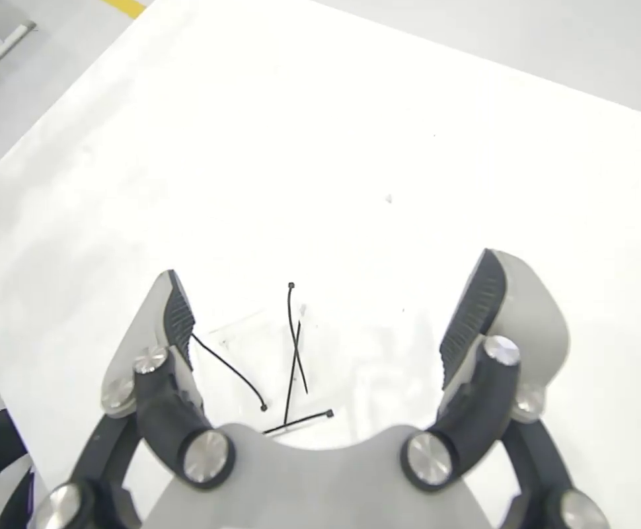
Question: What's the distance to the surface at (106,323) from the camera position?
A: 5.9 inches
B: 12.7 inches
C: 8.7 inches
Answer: B

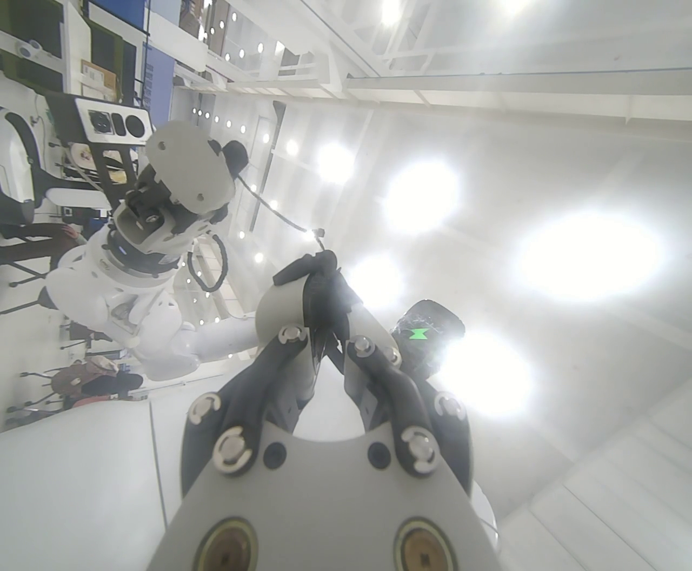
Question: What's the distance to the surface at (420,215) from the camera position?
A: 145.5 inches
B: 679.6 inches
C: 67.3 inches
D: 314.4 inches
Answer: A

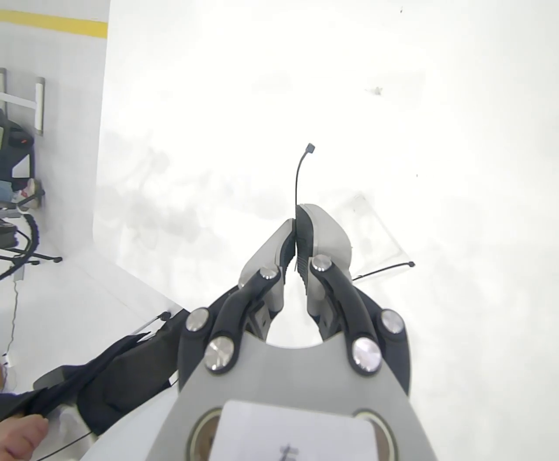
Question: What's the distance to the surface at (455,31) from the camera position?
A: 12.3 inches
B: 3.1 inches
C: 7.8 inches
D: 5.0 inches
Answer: C

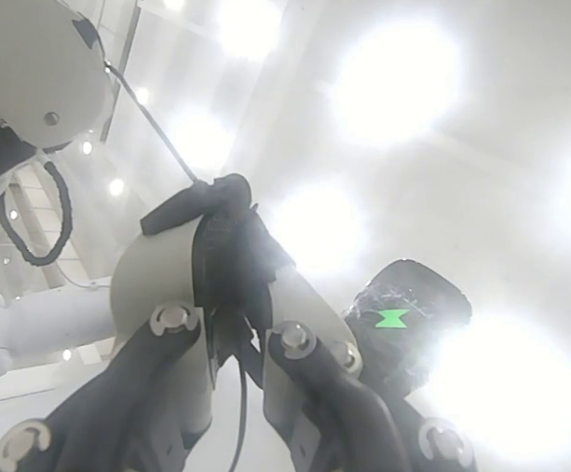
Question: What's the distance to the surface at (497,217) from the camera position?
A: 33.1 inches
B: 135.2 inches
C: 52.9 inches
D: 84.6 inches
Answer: B

